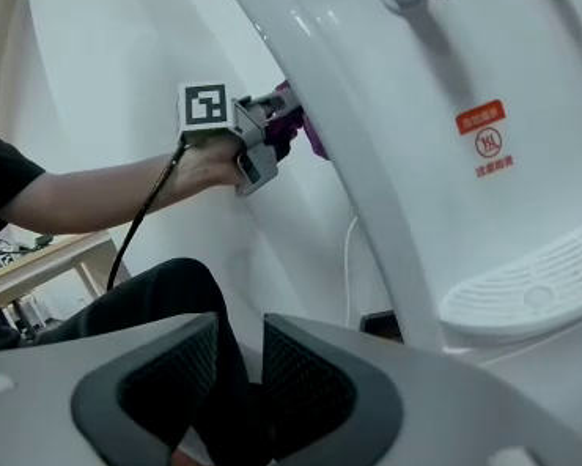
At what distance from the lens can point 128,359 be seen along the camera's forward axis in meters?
0.061

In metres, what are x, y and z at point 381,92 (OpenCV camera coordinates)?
(0.060, -0.086, 0.134)

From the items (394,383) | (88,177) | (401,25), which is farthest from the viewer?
(88,177)

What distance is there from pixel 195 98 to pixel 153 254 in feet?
1.684

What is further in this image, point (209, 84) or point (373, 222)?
point (209, 84)

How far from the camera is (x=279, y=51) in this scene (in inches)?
4.62

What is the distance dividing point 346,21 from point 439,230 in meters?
0.150

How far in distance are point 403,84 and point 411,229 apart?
90 millimetres

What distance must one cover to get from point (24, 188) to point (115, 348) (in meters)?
0.361

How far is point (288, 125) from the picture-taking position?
1.078 ft

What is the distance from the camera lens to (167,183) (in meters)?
0.270

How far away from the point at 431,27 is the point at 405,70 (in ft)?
0.111

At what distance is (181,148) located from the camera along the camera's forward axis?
271mm

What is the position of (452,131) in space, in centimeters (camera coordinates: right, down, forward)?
(10.5, -6.0, 13.3)

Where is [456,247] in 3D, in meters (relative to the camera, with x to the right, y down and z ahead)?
(0.116, 0.013, 0.157)

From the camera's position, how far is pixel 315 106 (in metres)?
0.127

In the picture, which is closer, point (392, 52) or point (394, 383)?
point (394, 383)

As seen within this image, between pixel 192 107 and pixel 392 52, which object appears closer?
pixel 392 52

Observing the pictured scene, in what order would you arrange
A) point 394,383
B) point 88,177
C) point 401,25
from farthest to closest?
1. point 88,177
2. point 401,25
3. point 394,383

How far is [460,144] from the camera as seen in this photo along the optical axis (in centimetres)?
13.4

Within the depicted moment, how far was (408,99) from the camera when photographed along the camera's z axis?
0.133 meters

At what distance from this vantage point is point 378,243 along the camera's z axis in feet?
0.493

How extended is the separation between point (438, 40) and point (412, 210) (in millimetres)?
108
